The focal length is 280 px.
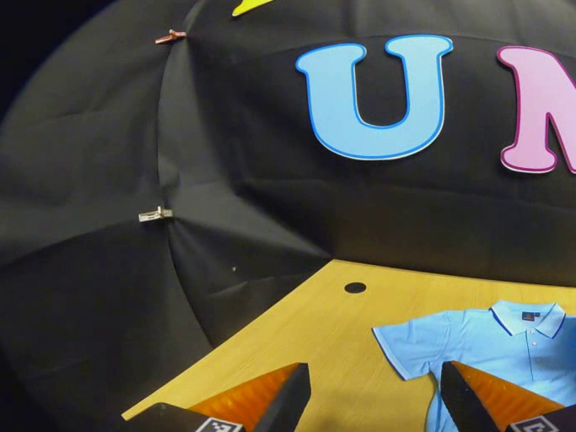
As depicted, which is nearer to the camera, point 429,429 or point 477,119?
point 429,429

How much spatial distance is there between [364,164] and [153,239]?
59.8 cm

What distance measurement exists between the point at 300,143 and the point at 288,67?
21.7 centimetres

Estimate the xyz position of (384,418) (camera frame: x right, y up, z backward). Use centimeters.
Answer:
(9.3, -28.4, -23.6)

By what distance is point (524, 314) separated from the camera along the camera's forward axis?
1.122 feet

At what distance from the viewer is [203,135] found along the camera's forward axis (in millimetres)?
730

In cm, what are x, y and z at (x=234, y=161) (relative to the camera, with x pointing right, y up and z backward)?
(-15.1, 16.2, -71.1)

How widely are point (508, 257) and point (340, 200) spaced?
16.08 inches

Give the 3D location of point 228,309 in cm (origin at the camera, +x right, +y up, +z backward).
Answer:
(-20.2, -31.3, -80.0)

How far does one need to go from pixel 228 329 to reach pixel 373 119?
31.02 inches

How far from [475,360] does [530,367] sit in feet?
0.312

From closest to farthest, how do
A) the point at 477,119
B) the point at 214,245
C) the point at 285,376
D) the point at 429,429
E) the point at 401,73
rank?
the point at 285,376 → the point at 429,429 → the point at 477,119 → the point at 401,73 → the point at 214,245

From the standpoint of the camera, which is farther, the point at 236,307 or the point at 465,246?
the point at 236,307

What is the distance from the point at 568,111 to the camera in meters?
0.252

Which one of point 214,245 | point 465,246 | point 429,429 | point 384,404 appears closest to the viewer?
point 429,429

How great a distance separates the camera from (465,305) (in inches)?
17.14

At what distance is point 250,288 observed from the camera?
0.788 metres

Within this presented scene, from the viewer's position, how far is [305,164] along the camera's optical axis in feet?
1.987

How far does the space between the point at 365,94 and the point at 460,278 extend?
52.2 centimetres

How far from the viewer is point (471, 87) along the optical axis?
35.6cm

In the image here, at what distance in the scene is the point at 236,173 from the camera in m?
0.720

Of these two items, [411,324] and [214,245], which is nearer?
[411,324]

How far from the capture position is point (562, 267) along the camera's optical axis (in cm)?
35.7
